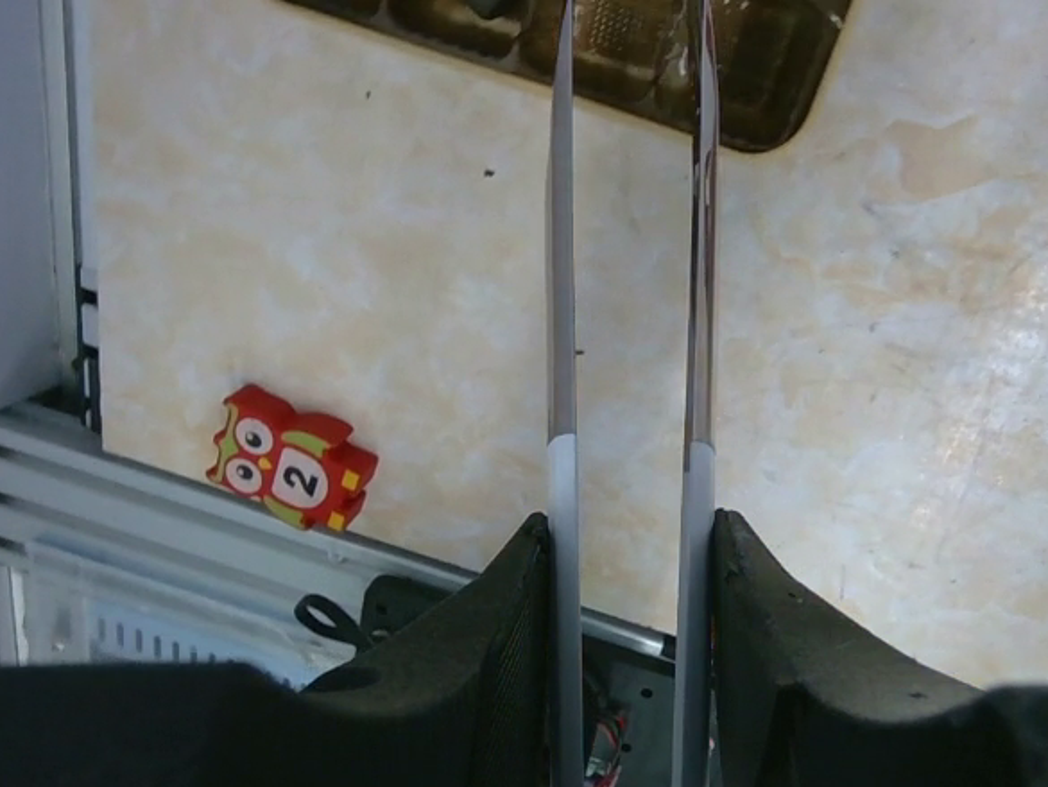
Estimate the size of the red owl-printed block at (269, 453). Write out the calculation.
Real size ≈ 6.9 cm
Edges: (219, 433), (362, 490)
Apparent size = √((362 − 219)² + (490 − 433)²) = 154 px
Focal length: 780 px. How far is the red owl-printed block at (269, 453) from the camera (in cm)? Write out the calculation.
Distance from the camera = focal length × real size / apparent size = 780 × 6.9 / 154 = 34.9 cm
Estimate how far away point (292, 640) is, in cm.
40.9
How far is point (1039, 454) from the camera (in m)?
0.320
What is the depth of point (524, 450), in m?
0.352
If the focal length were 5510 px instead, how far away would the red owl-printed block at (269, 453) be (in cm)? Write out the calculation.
Distance from the camera = focal length × real size / apparent size = 5510 × 6.9 / 154 = 246.9 cm
